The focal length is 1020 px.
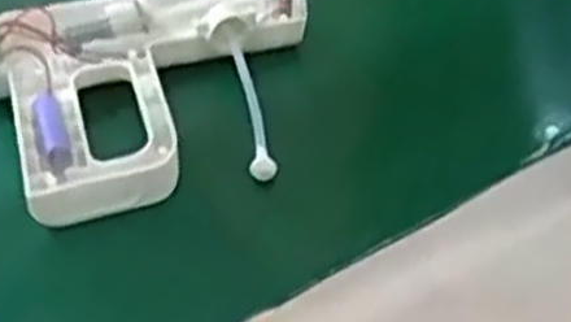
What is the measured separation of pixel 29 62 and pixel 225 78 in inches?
4.81

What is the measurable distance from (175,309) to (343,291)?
0.365ft

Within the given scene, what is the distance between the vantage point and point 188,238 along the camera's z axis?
0.580 meters

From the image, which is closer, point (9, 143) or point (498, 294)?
point (498, 294)

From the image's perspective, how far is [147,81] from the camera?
63.2 cm

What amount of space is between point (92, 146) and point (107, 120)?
24 millimetres

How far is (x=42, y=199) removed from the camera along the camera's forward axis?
0.552 meters

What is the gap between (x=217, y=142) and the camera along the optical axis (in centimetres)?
60.0

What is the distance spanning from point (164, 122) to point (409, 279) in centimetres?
18.2

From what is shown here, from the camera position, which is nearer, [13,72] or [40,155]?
[40,155]

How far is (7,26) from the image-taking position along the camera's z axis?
648mm

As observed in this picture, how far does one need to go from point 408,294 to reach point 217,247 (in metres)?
0.132

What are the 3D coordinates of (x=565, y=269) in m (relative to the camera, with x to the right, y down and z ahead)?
(0.146, 0.057, 0.526)

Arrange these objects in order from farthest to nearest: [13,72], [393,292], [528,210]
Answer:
[13,72]
[528,210]
[393,292]

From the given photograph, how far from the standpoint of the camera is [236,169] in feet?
1.950

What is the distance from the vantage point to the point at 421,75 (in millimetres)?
1441

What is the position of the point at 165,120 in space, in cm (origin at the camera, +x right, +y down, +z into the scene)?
(-7.0, -2.4, 60.2)

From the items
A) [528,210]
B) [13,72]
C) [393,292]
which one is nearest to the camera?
[393,292]

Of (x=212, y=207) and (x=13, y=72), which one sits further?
(x=13, y=72)

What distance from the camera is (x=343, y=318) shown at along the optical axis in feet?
1.588

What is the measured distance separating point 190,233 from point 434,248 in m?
0.142

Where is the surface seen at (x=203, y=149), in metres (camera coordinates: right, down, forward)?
(-0.047, -0.006, 0.596)

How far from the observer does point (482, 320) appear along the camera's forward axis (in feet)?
1.617
